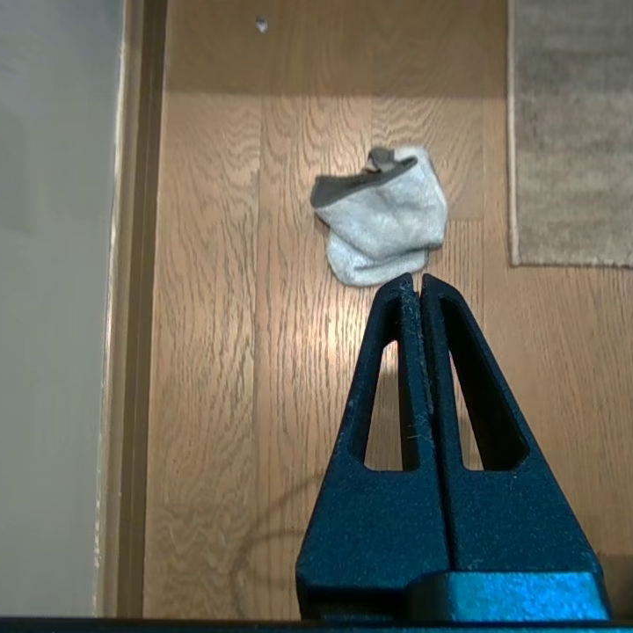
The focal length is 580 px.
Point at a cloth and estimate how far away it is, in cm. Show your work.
Pixel: (381, 209)
Endpoints: (329, 233), (443, 192)
Apparent size = sqrt((443 - 329)^2 + (233 - 192)^2) = 121 px
Real size: about 12.8 cm
Distance from the camera = focal length * real size / apparent size = 580 * 12.8 / 121 = 61.4 cm
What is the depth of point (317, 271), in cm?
64.4
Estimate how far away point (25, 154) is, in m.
0.424
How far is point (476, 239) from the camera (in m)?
0.643
